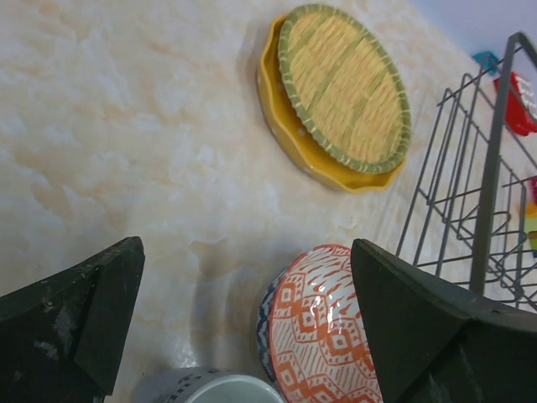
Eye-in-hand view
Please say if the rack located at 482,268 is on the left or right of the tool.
right
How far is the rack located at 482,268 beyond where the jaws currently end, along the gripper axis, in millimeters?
around 39 millimeters
